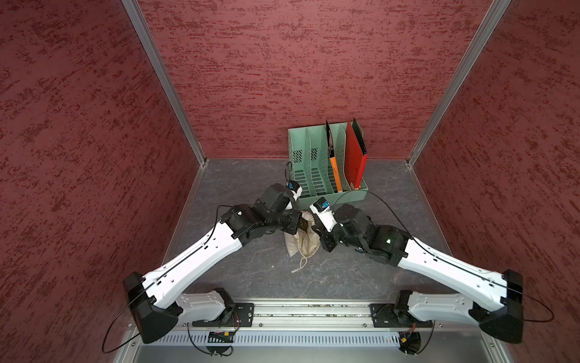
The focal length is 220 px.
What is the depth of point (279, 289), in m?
0.82
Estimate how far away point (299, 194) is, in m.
0.66
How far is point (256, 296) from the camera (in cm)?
79.3
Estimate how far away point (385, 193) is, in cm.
109.8
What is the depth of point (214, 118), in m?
1.07
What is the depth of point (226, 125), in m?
1.10
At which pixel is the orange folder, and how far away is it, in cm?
(329, 134), 90.7 cm
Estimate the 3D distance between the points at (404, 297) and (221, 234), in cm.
58.5
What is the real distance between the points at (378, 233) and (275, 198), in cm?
26.1
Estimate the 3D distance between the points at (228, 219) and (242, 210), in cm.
3.4
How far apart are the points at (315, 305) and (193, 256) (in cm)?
53.6
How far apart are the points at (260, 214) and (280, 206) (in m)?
0.05
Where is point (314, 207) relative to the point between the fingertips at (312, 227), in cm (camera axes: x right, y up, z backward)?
-0.1, 7.7, 9.3
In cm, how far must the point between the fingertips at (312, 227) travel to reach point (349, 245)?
16.4
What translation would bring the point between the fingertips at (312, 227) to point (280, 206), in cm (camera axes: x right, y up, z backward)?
-8.9, 9.1, 18.1
